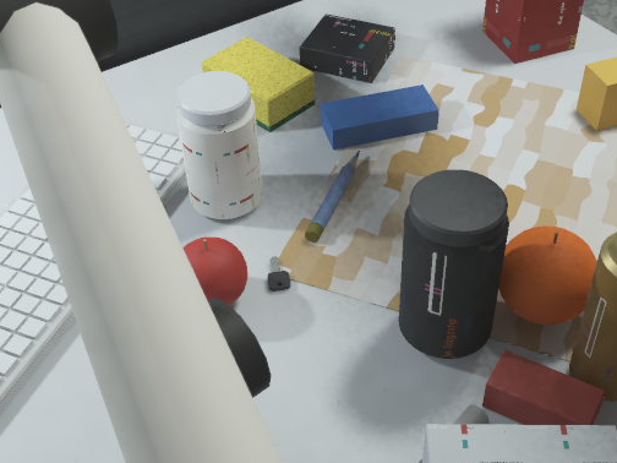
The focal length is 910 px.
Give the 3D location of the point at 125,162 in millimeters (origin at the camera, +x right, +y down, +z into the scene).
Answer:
(-73, -27, 360)

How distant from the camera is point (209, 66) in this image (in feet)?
3.072

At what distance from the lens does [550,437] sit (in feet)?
1.823

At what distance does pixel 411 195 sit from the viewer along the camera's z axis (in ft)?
2.091

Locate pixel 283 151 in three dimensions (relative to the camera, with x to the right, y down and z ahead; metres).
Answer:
(-0.025, -0.079, 0.897)

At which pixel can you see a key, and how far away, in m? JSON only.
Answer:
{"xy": [278, 277], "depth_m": 0.768}

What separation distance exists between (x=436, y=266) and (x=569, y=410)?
5.43 inches

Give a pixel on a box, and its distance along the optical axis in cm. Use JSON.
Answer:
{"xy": [348, 48], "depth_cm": 97.5}

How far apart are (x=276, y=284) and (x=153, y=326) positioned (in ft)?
1.498

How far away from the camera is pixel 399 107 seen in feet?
2.953

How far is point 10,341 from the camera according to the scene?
2.338 ft

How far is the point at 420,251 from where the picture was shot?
2.077 feet

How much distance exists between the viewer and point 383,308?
2.449ft

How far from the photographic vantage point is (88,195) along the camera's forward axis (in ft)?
1.126

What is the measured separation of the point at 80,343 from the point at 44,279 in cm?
7.0

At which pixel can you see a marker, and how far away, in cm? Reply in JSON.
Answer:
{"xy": [331, 201], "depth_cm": 82.1}

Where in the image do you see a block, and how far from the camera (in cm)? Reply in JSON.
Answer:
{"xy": [378, 116], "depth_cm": 89.0}

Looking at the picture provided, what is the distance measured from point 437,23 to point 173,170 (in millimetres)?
389
